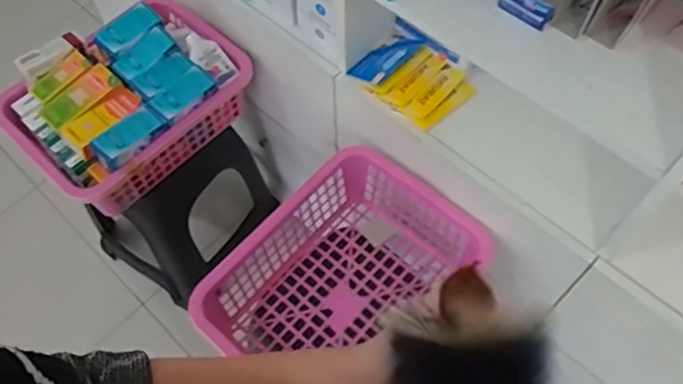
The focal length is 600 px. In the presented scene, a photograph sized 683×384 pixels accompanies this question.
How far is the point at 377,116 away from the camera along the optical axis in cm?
101.3

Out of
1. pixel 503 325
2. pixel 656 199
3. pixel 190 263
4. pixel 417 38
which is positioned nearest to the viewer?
pixel 503 325

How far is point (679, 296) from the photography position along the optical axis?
0.84 meters

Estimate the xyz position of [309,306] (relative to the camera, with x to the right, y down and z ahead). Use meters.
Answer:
(-0.056, 0.197, 1.046)

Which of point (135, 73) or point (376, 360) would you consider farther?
point (135, 73)

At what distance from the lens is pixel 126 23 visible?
3.636 feet

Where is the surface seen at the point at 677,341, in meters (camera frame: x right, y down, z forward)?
(0.474, 0.211, 0.867)

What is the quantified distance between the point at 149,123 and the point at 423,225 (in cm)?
51.1

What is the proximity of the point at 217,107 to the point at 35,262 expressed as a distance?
0.86 m

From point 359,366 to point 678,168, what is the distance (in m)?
0.42

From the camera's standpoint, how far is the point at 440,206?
1.01 m

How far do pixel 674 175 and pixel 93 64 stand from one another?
953 mm

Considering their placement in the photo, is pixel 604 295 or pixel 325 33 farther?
pixel 325 33

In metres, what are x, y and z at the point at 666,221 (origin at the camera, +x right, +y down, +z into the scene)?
(0.439, 0.039, 0.824)

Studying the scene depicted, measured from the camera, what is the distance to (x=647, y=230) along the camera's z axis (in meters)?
0.84

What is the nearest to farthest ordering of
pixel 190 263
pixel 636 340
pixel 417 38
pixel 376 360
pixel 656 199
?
pixel 376 360, pixel 656 199, pixel 636 340, pixel 417 38, pixel 190 263

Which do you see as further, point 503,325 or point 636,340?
point 636,340

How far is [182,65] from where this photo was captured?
1117 millimetres

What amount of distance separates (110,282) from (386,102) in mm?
996

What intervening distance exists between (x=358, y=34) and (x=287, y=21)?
0.431 feet

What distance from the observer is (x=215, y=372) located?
1.466 ft

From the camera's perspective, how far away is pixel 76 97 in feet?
3.56

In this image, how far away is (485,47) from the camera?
88.7 centimetres
